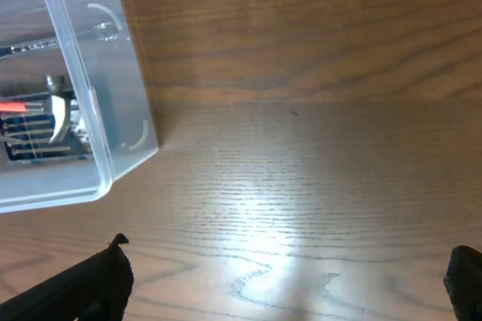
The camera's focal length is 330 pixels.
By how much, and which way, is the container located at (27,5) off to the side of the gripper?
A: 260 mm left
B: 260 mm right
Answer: A: 260 mm left
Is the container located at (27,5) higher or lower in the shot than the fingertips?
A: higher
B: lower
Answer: A: higher
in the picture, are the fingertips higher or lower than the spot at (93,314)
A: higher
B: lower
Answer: A: higher
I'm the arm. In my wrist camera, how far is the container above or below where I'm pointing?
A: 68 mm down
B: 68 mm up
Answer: B: 68 mm up
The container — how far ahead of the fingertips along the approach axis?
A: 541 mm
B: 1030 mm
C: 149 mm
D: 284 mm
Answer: D: 284 mm
